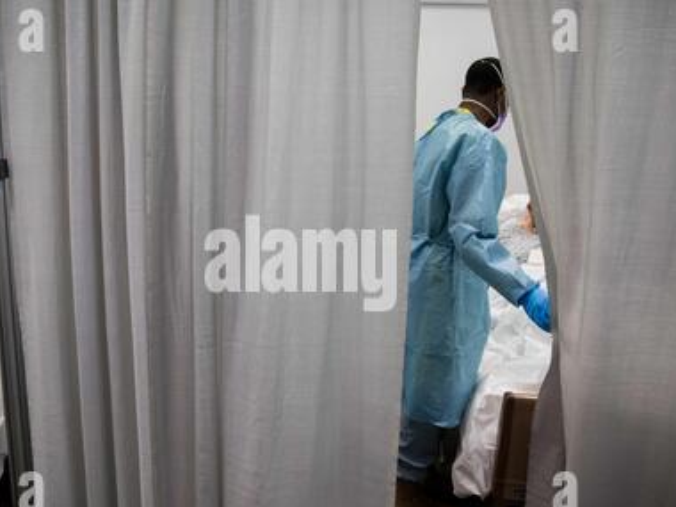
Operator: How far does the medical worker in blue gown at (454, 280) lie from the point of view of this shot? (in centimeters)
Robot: 270.6 cm
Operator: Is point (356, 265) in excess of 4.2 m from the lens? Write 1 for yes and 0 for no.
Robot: 0
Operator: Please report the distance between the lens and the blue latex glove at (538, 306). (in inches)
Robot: 96.6 in
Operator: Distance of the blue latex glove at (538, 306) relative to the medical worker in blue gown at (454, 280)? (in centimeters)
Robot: 35.8 cm
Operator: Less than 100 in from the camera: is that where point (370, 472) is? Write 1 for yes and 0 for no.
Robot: 1
